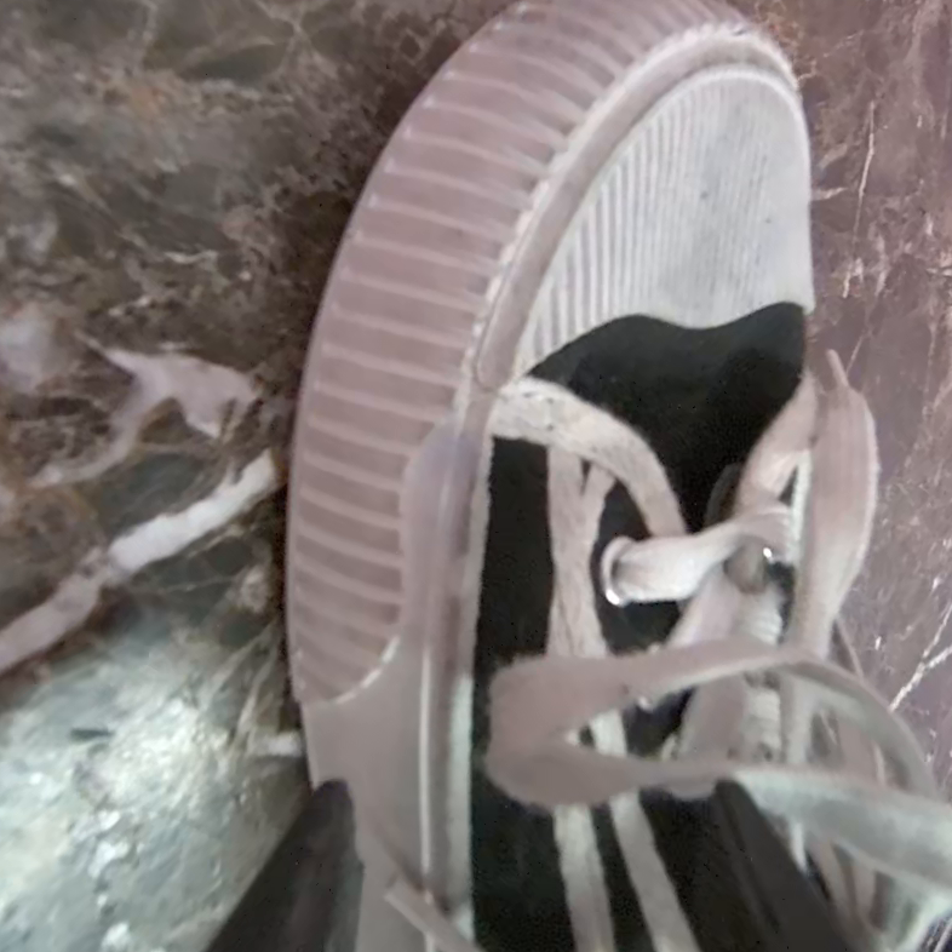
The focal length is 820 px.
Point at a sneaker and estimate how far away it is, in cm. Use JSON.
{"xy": [584, 472], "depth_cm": 10.9}
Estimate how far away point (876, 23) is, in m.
0.240
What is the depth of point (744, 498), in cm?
13.2
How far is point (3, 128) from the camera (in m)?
0.089
